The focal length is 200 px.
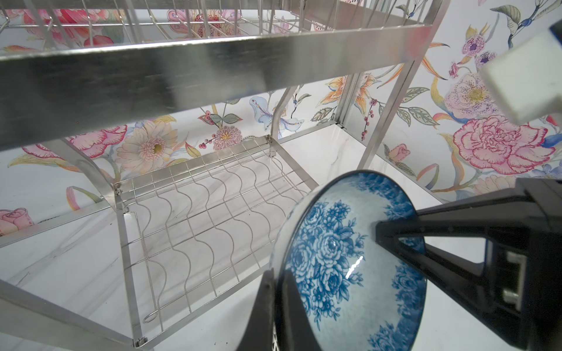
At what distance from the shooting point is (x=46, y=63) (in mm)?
69

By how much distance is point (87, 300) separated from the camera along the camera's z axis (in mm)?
317

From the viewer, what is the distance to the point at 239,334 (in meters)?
0.307

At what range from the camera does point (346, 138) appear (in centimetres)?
69.6

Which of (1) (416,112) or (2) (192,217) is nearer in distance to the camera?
(2) (192,217)

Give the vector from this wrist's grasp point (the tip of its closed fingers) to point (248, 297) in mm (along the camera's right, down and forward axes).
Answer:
(-50, 155, 248)

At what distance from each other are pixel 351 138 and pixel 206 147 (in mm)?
484

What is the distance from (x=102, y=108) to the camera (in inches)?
3.36

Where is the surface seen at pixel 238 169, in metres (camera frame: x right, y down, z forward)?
(-0.098, -0.004, 0.489)

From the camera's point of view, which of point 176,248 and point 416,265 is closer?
point 416,265

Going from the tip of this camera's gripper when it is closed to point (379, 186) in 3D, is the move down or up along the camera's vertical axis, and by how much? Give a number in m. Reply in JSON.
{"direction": "up", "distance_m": 0.041}

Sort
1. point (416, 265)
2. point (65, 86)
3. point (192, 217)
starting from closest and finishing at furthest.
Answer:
point (65, 86), point (416, 265), point (192, 217)

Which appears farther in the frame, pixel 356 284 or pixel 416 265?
pixel 356 284

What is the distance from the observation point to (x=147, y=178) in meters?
0.438

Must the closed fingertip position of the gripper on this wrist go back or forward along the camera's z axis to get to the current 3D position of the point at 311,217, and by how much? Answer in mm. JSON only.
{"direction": "forward", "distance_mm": 50}

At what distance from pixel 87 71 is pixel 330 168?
55.6 centimetres

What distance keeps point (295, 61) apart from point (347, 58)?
0.174ft

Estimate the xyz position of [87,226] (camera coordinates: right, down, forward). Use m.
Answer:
(-0.387, 0.106, 0.398)

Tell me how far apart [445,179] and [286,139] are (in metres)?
0.490

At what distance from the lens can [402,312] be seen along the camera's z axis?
0.137m

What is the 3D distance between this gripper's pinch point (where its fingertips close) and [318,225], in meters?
0.065

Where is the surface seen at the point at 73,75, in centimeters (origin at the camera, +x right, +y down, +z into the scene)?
(-7.7, -3.4, 7.4)

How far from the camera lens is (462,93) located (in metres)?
0.486

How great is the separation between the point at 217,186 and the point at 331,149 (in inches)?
14.98

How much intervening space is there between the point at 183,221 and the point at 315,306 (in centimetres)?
31.9

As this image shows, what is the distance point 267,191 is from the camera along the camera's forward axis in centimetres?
45.2

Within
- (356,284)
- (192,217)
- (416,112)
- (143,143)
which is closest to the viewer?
(356,284)
